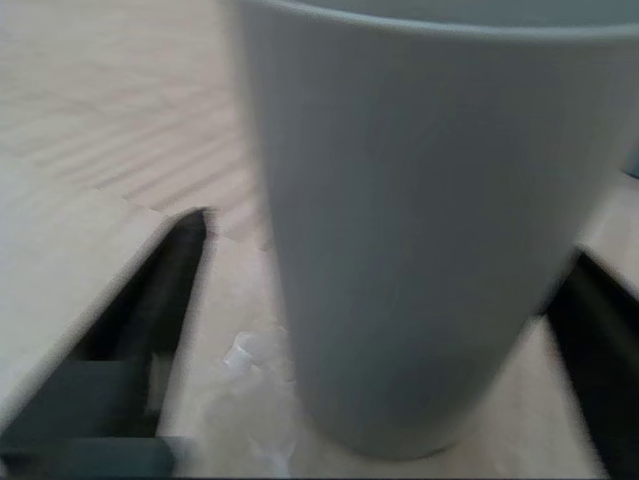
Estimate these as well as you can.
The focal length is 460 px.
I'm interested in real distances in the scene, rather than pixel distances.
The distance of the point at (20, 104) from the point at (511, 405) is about 380 millimeters.
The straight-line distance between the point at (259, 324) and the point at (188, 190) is 107 millimeters.
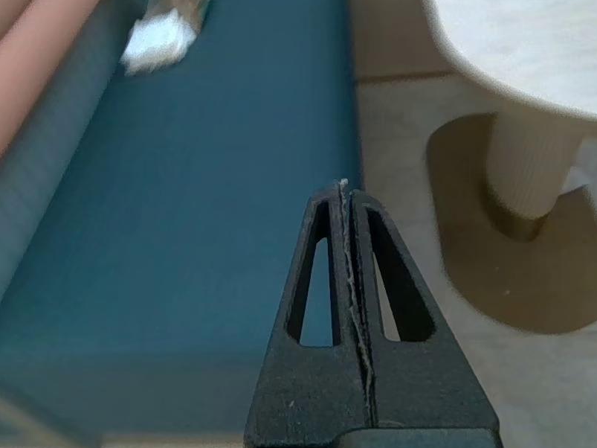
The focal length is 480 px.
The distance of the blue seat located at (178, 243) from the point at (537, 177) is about 758 millimeters.
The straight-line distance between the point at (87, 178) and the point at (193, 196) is 208 millimeters.
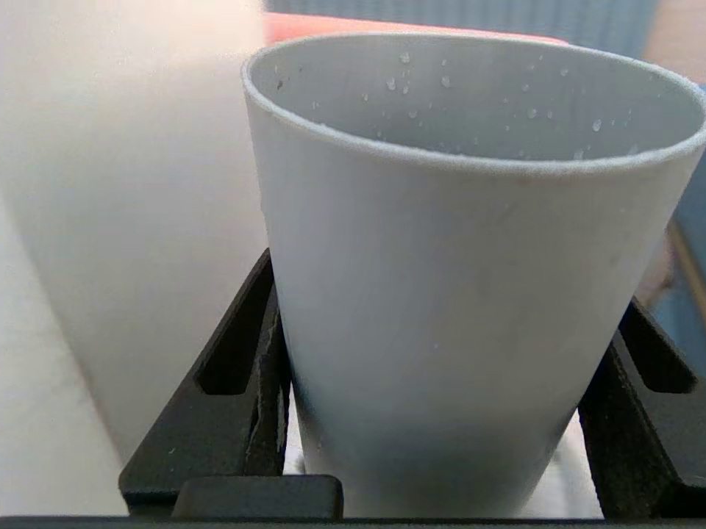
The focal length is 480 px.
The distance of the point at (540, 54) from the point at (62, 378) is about 127 millimeters.
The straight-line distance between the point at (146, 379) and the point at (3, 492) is 39 millimeters.
